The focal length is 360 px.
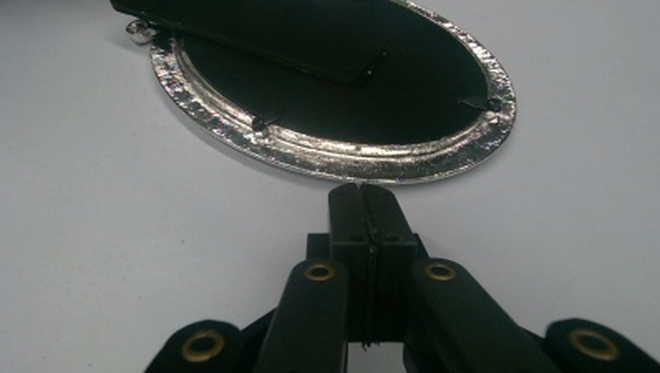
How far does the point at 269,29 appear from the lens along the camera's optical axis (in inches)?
6.62

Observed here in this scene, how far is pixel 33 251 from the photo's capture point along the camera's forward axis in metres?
0.122

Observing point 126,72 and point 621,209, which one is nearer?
point 621,209

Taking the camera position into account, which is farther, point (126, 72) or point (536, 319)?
point (126, 72)

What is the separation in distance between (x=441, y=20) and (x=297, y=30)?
78mm

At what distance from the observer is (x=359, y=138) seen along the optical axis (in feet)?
0.458

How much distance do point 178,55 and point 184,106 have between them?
0.099 ft

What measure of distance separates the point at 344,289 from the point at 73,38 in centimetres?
20.7

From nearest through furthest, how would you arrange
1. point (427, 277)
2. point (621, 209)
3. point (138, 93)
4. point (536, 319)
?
1. point (427, 277)
2. point (536, 319)
3. point (621, 209)
4. point (138, 93)

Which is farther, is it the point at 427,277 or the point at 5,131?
the point at 5,131

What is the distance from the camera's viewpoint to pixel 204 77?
0.156 m

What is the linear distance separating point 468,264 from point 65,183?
0.152 metres

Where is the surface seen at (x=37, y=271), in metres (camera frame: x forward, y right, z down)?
(0.118, -0.097, 0.028)

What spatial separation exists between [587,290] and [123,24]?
243 mm

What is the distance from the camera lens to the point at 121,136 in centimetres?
15.0

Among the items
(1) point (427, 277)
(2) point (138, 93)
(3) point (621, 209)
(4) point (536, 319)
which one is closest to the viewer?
(1) point (427, 277)

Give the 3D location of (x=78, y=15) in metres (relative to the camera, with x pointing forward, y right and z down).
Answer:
(0.197, -0.138, -0.094)

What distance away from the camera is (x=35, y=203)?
0.433ft

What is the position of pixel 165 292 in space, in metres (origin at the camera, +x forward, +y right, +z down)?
(0.115, -0.053, 0.034)

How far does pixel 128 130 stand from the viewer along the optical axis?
15.2 cm

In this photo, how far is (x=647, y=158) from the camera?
0.491 ft

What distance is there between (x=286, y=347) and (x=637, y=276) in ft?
0.432

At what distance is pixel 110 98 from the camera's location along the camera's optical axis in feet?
0.532
